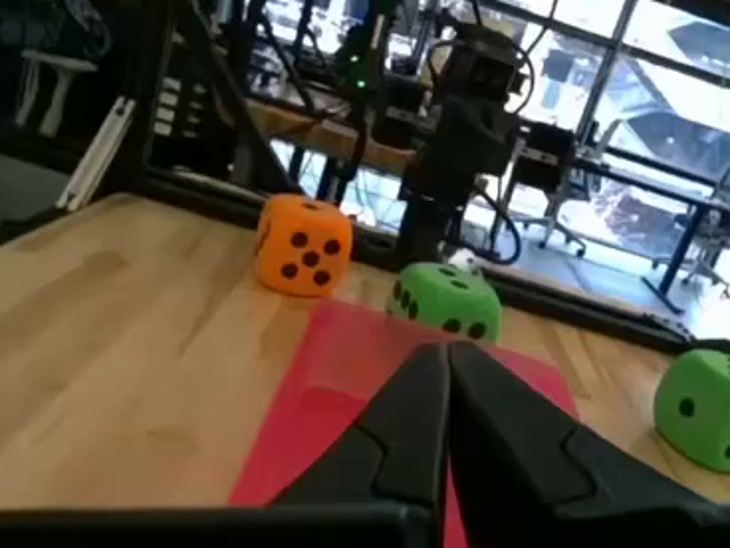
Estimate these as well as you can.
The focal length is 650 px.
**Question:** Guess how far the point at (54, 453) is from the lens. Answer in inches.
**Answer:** 13.5

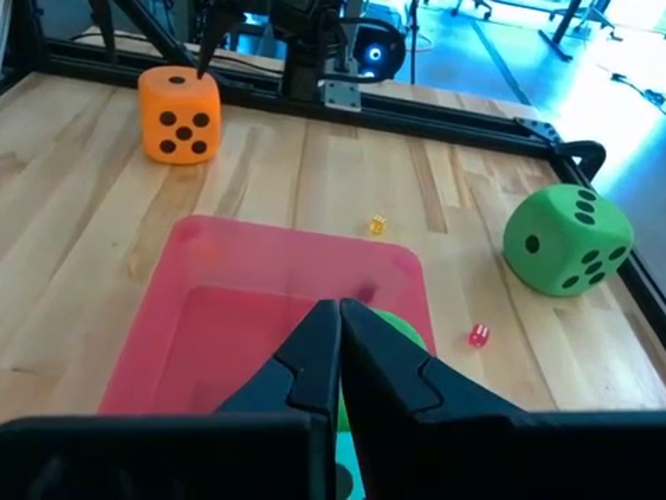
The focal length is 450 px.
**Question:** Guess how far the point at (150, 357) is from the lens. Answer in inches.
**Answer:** 12.3

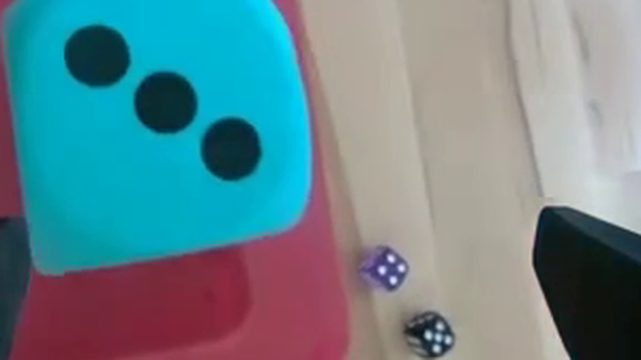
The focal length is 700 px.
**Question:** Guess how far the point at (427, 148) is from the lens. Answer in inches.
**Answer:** 11.9

